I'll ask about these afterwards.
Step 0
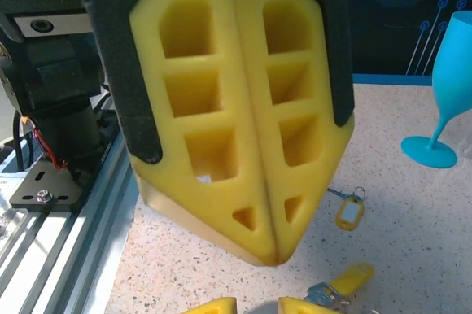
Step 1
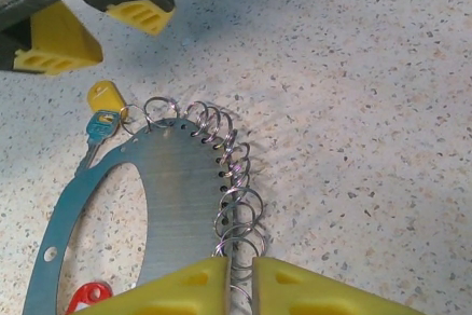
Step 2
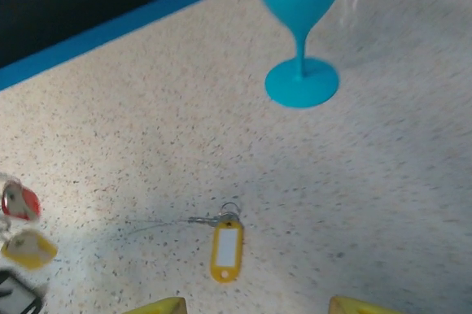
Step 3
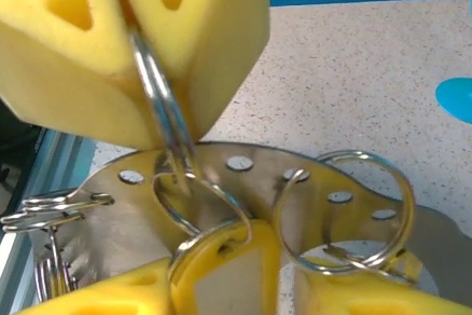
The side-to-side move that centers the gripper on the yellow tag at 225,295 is 0.3 cm left.
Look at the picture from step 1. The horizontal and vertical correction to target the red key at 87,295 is 8.1 cm left and 11.3 cm down.
